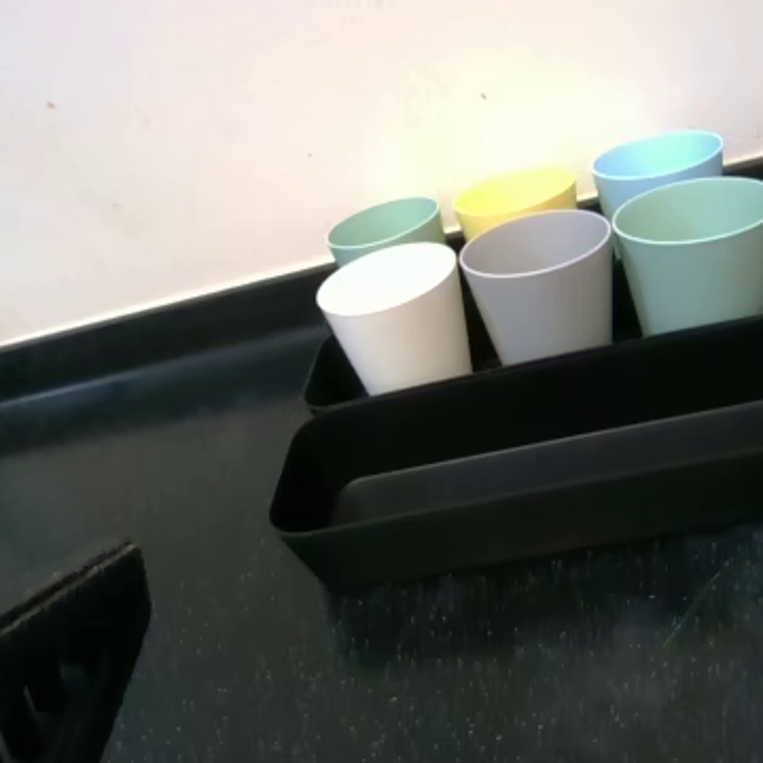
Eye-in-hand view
The Euclidean distance from the gripper fingertips to the yellow cup at (520, 187) is 39cm.
Measured against the claw, the teal cup at (685, 276) lies right.
From the look of it, the teal cup at (685, 276) is 31cm from the camera.
The separation between the fingertips and the black tray at (732, 422) measures 26cm.
